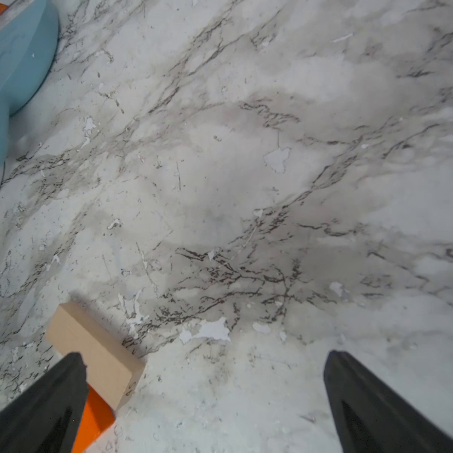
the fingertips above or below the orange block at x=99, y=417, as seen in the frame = above
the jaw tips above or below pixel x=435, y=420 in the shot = above
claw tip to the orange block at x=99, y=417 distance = 11 cm
